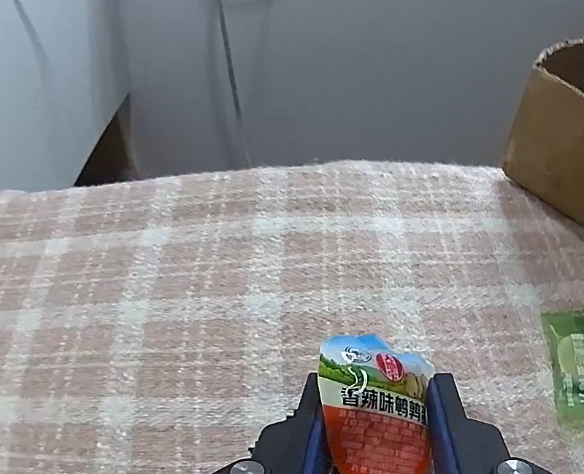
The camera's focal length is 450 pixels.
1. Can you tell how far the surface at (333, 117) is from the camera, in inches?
24.1 inches
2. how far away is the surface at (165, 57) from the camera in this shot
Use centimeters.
55.1 centimeters
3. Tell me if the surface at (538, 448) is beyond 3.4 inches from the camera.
Yes
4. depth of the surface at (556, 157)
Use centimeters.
16.7 centimeters
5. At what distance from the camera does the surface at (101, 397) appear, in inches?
5.1 inches
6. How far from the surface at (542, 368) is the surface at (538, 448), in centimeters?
3.0 centimeters
